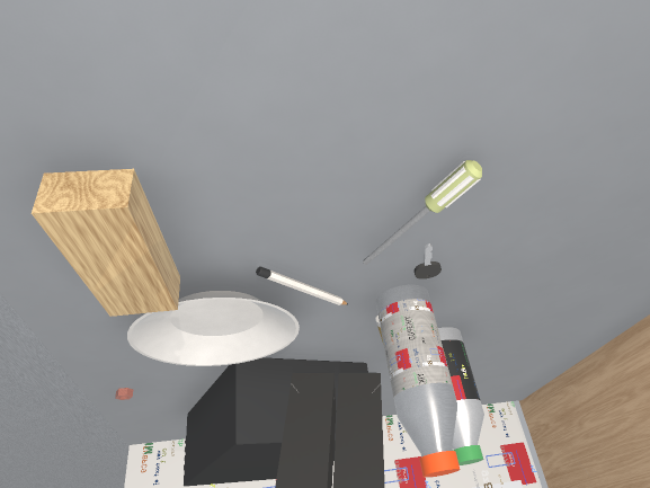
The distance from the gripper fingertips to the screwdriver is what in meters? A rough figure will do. About 0.24 m.
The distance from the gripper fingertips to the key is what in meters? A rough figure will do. About 0.32 m.
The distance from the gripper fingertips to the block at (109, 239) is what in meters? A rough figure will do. About 0.23 m.
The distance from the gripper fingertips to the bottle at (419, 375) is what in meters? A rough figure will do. About 0.32 m.
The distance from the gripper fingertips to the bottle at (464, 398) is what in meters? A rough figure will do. About 0.45 m.
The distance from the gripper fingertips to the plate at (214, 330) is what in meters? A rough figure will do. About 0.39 m.
